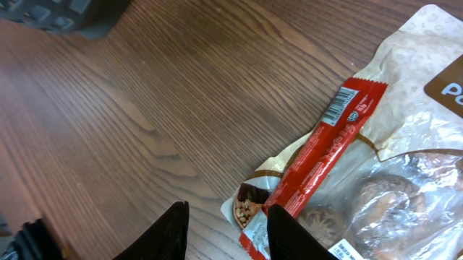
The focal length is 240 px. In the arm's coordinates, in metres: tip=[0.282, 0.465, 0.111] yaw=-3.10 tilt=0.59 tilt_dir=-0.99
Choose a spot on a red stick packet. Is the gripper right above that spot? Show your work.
Red stick packet: pixel (351, 108)
Where the gripper would land: (271, 180)
Error right in the picture ≈ 0.059 m
Error up in the picture ≈ 0.055 m
Picture right, in the arm's axes = (cos(yaw), sin(yaw)) = (cos(-3.10), sin(-3.10)) = (-0.999, -0.042)
Picture up, in the arm's axes = (-sin(yaw), cos(yaw)) = (0.042, -0.999)
Move = error right × picture right + error up × picture up = 0.059 × (-0.999, -0.042) + 0.055 × (0.042, -0.999) = (-0.057, -0.057) m
Target = tip + move = (0.282, 0.465) + (-0.057, -0.057) = (0.225, 0.408) m
Distance to move = √((-0.057)² + (-0.057)²) = 0.081 m
Lined up (within 0.02 m)? 0.081 ≥ 0.02, so no
